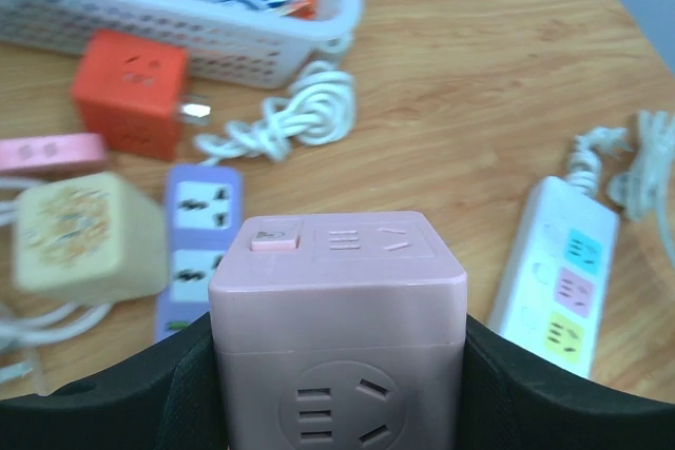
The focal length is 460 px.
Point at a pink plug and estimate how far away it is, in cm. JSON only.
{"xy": [62, 153], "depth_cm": 26.5}
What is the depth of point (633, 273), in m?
0.433
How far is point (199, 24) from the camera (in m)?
0.289
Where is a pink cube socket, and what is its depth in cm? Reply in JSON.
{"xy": [339, 287], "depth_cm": 9.5}
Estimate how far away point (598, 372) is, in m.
0.379
